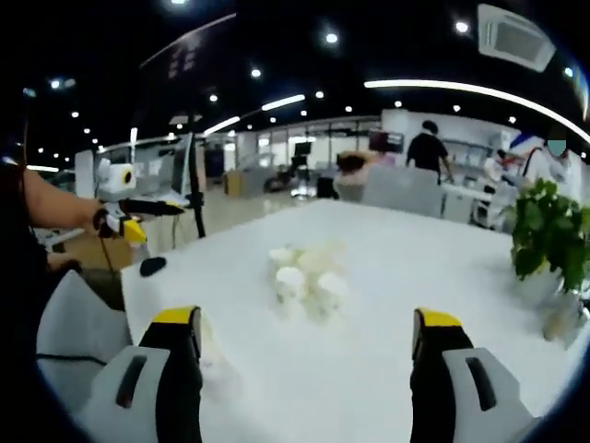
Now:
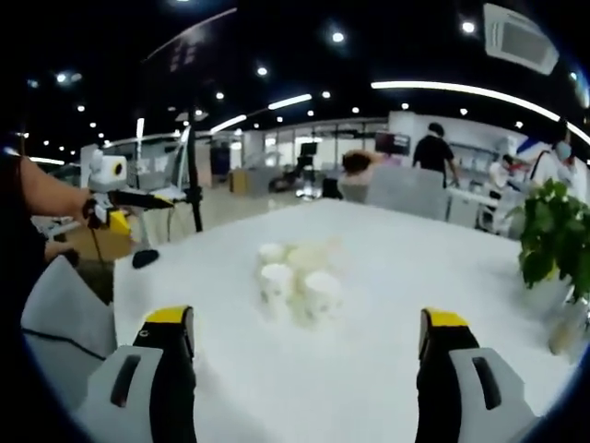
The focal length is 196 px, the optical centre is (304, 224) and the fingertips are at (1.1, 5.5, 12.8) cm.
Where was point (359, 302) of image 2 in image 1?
[363, 300]
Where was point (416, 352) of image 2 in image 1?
[410, 352]
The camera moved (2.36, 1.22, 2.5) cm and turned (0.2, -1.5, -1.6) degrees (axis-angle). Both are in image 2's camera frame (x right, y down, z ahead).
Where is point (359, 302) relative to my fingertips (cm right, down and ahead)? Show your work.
Match in image 1: (363, 300)
Lens distortion: small
Without the rotation = (363, 300) rotated by (-0.2, 1.5, 1.6) degrees = (367, 303)
Parallax in x = 367 - 359 = 8 px, too small to triangulate
Depth by eye: about 34.0 cm
Right of the camera: about 10.3 cm
Down from the camera: about 14.7 cm
Offset = (right, down, depth) - fingertips = (10.3, 14.7, 34.0) - (1.1, 5.5, 12.8) = (9.2, 9.2, 21.2) cm
Is that point where the fingertips would close? no
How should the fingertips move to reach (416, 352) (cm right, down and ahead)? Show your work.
Match in image 1: (410, 352)
Lens distortion: too large to triangulate
Depth by eye: about 21.2 cm
Right of the camera: about 16.7 cm
Down from the camera: about 19.1 cm
Offset = (right, down, depth) - fingertips = (16.7, 19.1, 21.2) - (1.1, 5.5, 12.8) = (15.6, 13.6, 8.4) cm
Is that point where the fingertips would close? no
